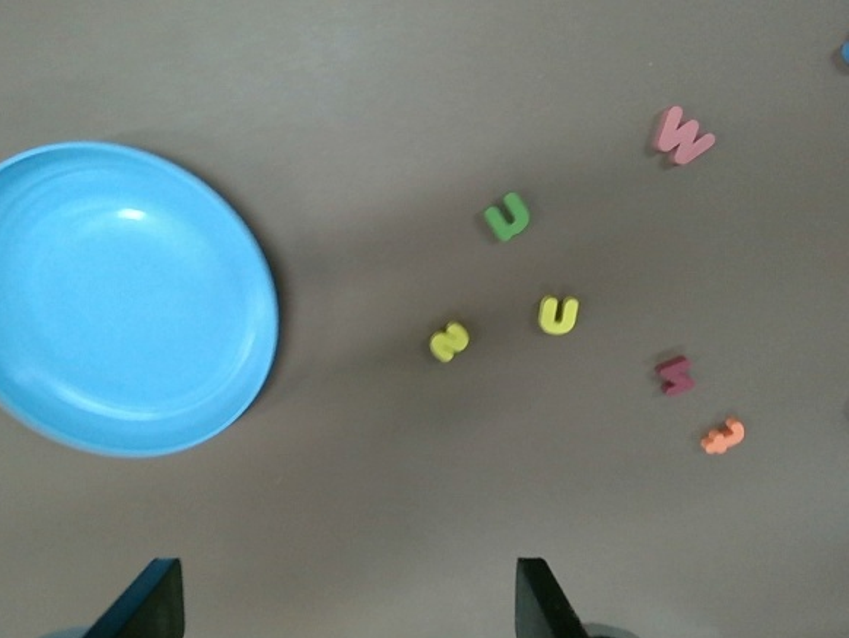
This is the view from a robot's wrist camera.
Query: The blue plate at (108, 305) — depth? A rough figure will do.
Result: 14 inches.
Query: Relative to where the hand is now, is the blue plate left or right?
Result: Left.
Query: I want to point straight at the blue plate. In my camera view, up or down?
Result: Up.
